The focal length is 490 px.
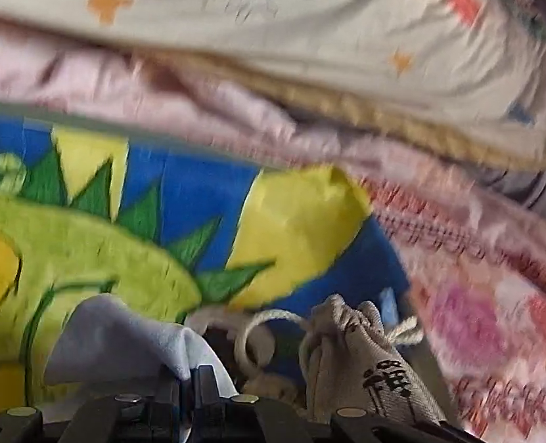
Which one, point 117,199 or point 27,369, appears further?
point 117,199

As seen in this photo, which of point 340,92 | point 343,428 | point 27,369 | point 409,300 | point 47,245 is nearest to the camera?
point 343,428

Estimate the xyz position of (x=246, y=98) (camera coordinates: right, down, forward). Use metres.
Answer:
(-0.022, -0.111, 0.433)

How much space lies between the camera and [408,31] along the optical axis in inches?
16.45

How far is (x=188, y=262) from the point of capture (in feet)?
0.996

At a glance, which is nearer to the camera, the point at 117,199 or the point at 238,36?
the point at 117,199

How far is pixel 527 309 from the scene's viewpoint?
42.8cm

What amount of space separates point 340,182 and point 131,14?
20.9 centimetres

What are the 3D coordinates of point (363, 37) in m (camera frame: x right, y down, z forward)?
(0.084, -0.161, 0.409)

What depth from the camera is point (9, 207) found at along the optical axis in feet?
0.888

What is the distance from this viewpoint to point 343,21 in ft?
1.313

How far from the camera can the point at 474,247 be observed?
44.7 centimetres

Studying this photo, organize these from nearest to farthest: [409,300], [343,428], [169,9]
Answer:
1. [343,428]
2. [409,300]
3. [169,9]

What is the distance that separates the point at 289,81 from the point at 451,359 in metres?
0.265

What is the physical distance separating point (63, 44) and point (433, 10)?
1.113 feet

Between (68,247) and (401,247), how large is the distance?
272mm

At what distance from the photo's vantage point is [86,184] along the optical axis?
31.3cm

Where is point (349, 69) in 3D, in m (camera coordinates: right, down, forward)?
(0.069, -0.132, 0.414)

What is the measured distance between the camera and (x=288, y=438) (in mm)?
83

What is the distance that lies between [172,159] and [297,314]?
5.54 inches

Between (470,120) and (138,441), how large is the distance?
0.453 meters

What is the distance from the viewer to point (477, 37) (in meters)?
0.444

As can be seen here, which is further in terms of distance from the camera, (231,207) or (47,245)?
(231,207)
